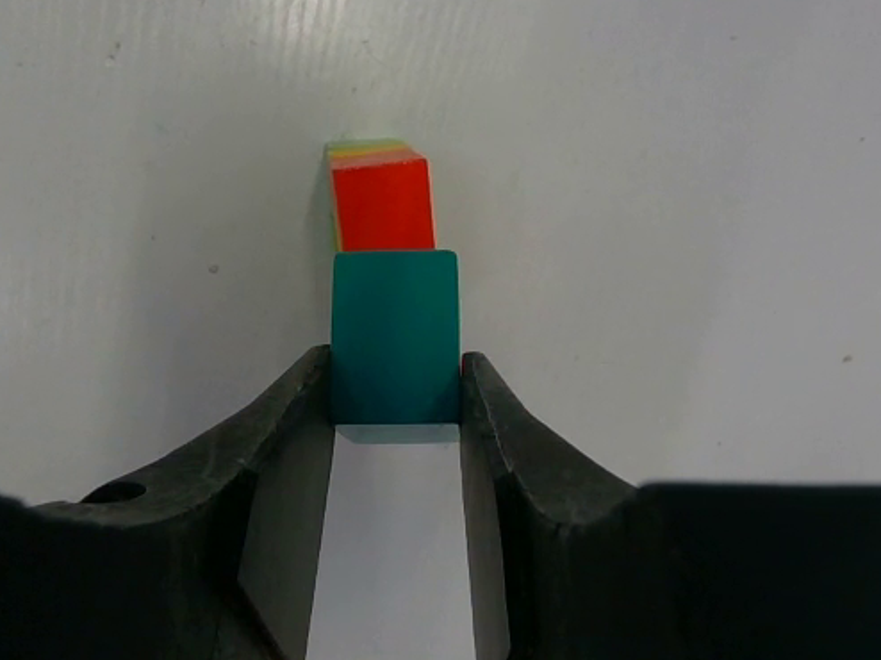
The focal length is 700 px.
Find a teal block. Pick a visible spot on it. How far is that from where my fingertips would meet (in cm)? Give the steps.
Where the fingertips would meet: at (396, 365), depth ≈ 14.9 cm
Teal block: at (395, 343), depth ≈ 14.0 cm
Ahead = object depth - fingertip depth = 14.0 - 14.9 = -0.9 cm
Right of the fingertips ≈ 0.0 cm
Down from the fingertips ≈ -0.5 cm
Straight-line distance = √(ahead² + right² + down²) = √((-0.9)² + 0.0² + (-0.5)²) = 1.0 cm
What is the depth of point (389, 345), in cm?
14.0
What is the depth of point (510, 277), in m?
0.27
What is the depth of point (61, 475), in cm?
25.5
